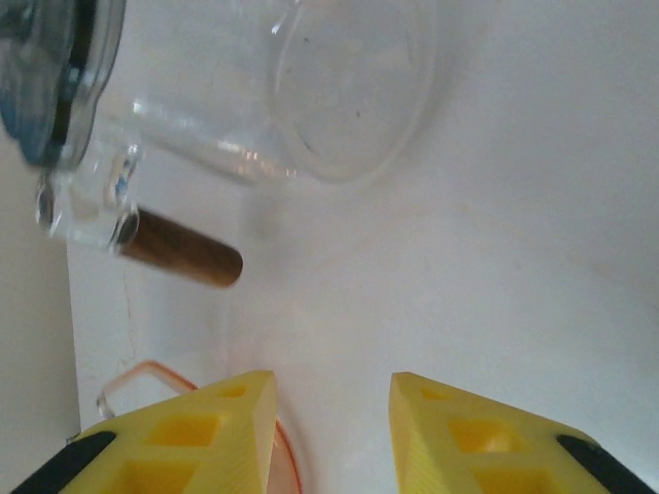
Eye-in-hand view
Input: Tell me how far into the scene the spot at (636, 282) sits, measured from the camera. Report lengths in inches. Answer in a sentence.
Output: The spot at (636, 282) has a depth from the camera of 4.4 inches.
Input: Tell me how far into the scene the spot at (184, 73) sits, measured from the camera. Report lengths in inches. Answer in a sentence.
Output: The spot at (184, 73) has a depth from the camera of 11.0 inches.
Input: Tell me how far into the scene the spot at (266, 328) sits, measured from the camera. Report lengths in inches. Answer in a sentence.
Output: The spot at (266, 328) has a depth from the camera of 9.2 inches.
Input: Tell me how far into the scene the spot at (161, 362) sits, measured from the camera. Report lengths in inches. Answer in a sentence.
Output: The spot at (161, 362) has a depth from the camera of 13.3 inches.
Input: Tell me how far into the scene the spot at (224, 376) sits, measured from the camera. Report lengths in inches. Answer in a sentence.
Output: The spot at (224, 376) has a depth from the camera of 10.6 inches.
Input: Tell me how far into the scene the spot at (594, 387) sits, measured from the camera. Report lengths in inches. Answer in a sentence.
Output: The spot at (594, 387) has a depth from the camera of 4.8 inches.
